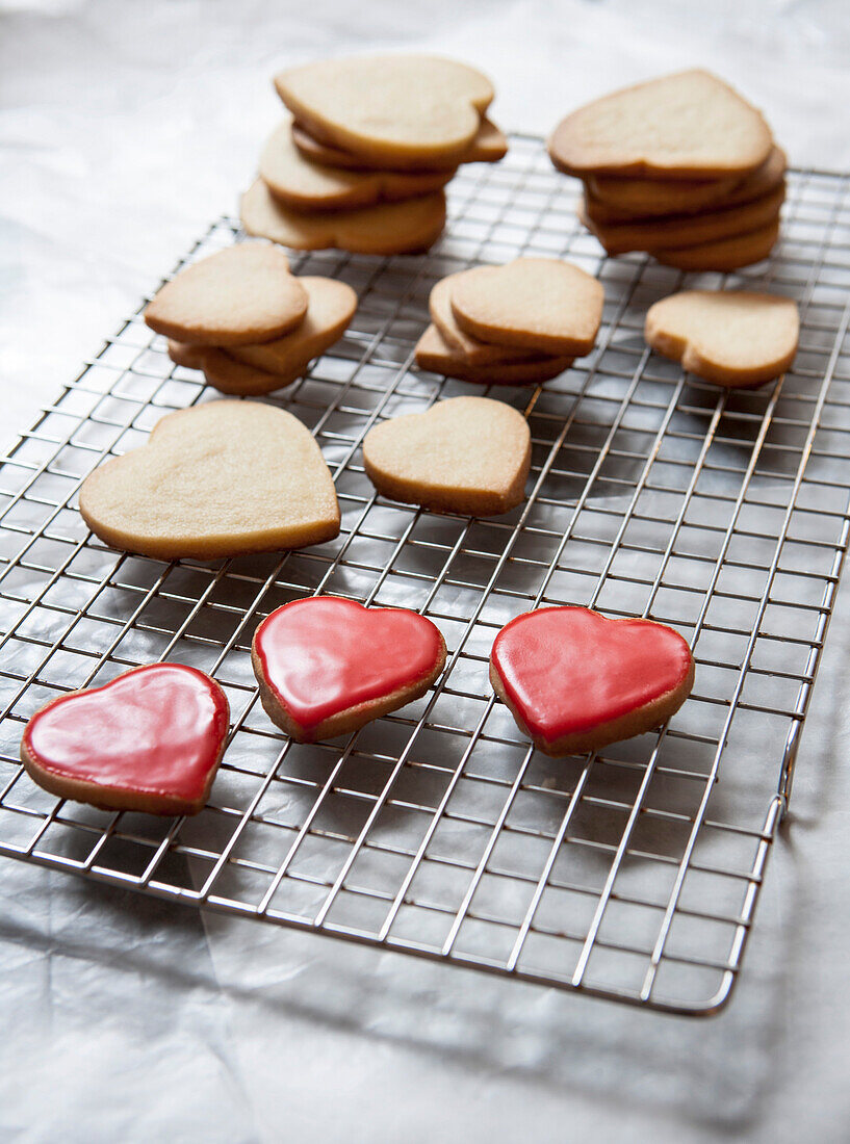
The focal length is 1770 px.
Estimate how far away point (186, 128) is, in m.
0.765
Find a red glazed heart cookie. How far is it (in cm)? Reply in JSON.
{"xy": [133, 742], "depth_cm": 44.6}
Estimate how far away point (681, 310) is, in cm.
59.4
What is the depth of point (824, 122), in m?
0.756
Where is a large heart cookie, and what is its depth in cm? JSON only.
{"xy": [215, 487], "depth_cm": 52.1}
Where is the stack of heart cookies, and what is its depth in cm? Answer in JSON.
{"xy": [369, 153], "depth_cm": 61.8}
